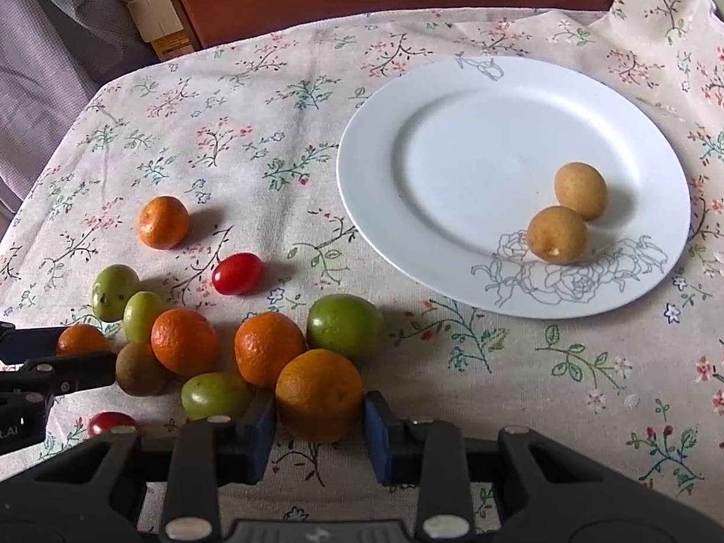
Tell me the width of the red tomato at (239, 272) in the real world. Report lengths in mm. Digits only.

26

What is the Euclidean distance between the floral cloth at (673, 389) and the white plate at (451, 158)? Report lengths in mm. Digits only.

171

Which is farther away in this picture, the floral cloth at (673, 389) or the white plate?

white plate

